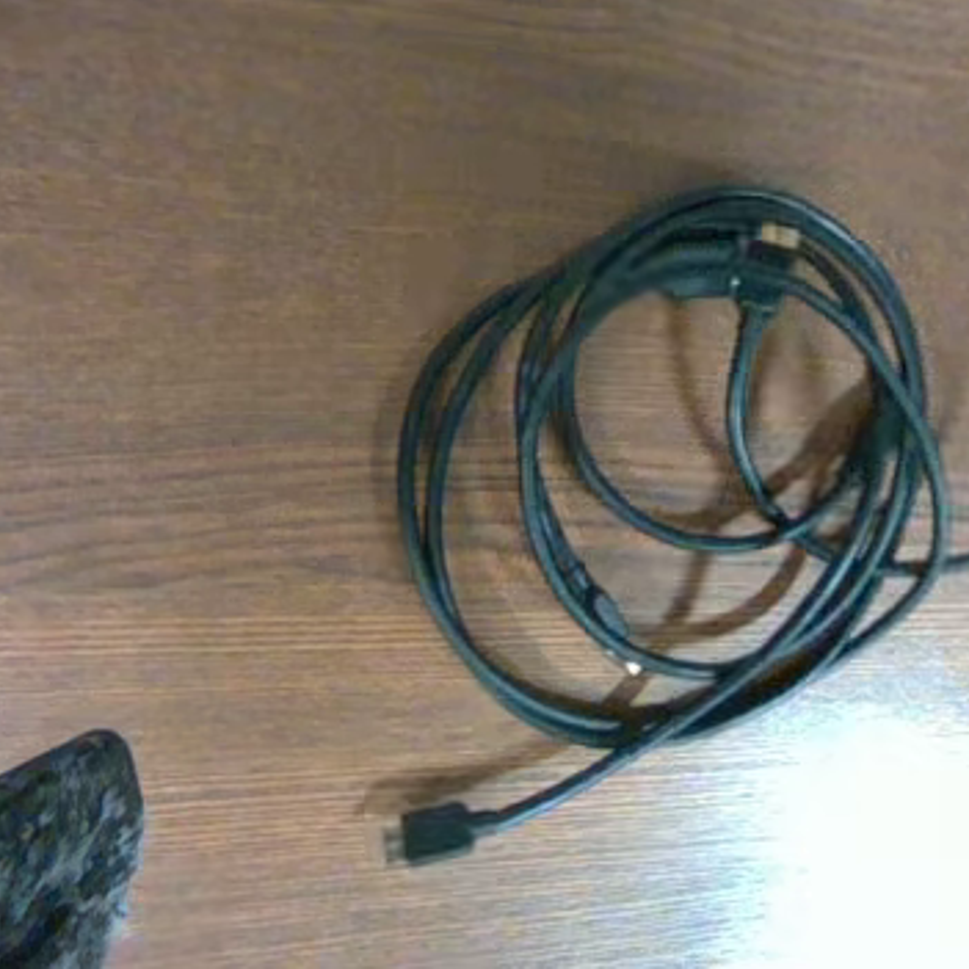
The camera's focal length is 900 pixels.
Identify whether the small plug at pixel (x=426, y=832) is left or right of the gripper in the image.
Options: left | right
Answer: left
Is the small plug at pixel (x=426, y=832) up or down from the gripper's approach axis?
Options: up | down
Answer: down
